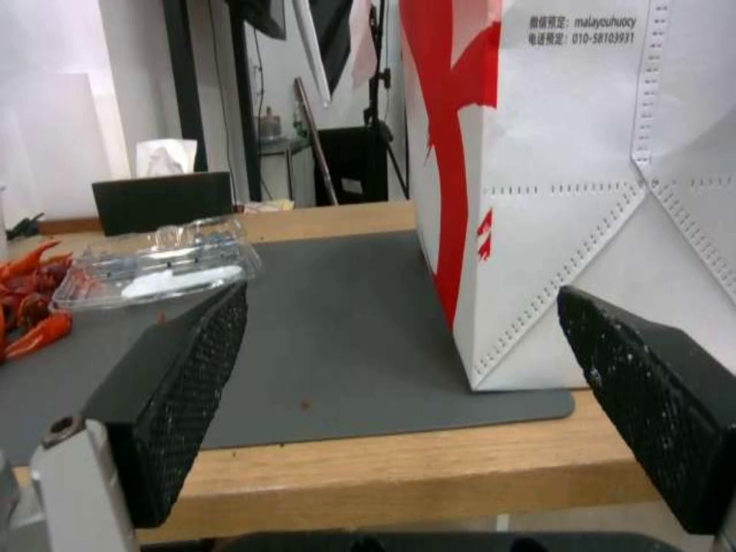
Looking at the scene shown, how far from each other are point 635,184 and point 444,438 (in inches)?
5.62

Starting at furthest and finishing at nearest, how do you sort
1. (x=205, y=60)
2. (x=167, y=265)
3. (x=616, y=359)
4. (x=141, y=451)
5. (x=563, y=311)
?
1. (x=205, y=60)
2. (x=167, y=265)
3. (x=563, y=311)
4. (x=616, y=359)
5. (x=141, y=451)

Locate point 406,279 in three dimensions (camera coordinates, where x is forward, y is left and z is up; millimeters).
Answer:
(410, -42, -5)

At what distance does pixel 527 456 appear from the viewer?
177mm

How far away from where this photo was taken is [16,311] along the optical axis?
0.351 metres

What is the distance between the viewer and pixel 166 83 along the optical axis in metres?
0.959

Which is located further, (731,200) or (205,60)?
(205,60)

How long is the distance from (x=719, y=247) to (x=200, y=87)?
115.9 cm

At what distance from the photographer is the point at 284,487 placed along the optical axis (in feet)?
0.563

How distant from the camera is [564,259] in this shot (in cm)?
20.3

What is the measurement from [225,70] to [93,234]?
2.191 ft

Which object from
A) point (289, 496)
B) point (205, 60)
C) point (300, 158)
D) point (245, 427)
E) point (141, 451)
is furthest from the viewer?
point (300, 158)

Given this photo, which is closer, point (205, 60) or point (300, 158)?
point (205, 60)

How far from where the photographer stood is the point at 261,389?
25.4 centimetres

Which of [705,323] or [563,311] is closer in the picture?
[563,311]

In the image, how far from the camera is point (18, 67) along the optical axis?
743mm

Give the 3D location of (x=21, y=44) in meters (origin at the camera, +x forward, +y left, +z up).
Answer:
(0.735, 0.695, 0.342)

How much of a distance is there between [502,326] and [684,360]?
13.3cm

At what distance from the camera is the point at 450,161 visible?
23.7 centimetres

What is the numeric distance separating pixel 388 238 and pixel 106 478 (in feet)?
1.649

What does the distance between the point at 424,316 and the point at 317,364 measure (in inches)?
4.08

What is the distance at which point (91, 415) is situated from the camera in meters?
0.073

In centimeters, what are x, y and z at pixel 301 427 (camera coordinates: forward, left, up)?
(21.2, 3.9, -6.6)
